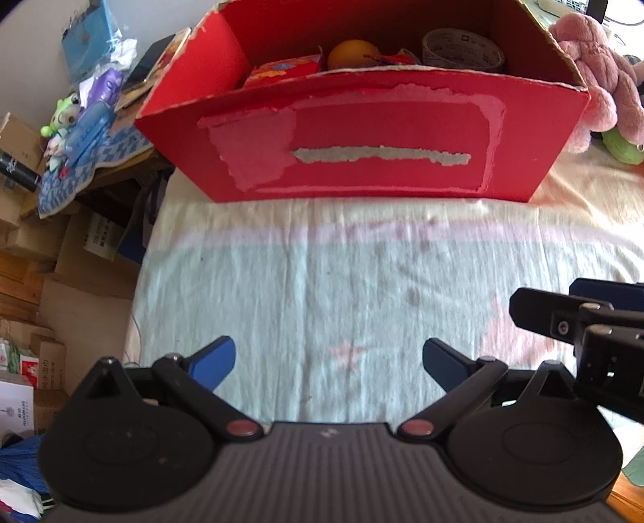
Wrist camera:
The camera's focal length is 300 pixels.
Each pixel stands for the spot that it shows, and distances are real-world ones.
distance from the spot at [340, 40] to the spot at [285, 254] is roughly 24.0 cm
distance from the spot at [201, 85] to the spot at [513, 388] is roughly 30.7 cm
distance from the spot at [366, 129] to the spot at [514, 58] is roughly 17.0 cm
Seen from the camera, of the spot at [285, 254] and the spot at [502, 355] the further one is the spot at [285, 254].
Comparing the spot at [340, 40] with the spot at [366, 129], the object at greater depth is the spot at [340, 40].
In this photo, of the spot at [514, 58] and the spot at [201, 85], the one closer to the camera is the spot at [514, 58].
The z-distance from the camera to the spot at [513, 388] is 7.8 cm.
